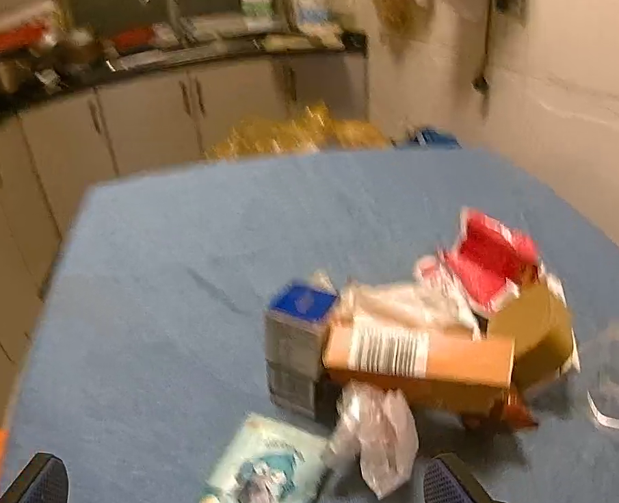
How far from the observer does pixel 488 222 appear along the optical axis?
344 mm

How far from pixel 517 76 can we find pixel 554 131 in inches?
6.18

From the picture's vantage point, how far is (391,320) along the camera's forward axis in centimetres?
25.8

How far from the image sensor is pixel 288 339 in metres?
0.23

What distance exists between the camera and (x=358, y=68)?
1612mm

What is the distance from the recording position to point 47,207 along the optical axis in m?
1.58

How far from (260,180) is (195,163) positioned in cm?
121.9

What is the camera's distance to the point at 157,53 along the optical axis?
1.72m

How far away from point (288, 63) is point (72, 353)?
149.9 centimetres

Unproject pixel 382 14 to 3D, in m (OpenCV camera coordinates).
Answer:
(0.261, -0.784, 1.208)

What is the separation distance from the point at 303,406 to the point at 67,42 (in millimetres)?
1986

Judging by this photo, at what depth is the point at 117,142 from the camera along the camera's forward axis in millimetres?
1548

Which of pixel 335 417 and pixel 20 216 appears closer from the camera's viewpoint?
pixel 335 417

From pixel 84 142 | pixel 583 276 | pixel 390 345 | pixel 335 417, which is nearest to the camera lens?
pixel 390 345

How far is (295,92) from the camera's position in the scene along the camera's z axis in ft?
5.30

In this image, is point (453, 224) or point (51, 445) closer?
point (51, 445)

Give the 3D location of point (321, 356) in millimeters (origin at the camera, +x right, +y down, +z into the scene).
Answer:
(7, 58, 227)

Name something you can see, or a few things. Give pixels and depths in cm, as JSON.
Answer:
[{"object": "teal packet", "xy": [259, 495], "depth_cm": 18.9}, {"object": "orange box", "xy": [420, 362], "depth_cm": 20.6}]
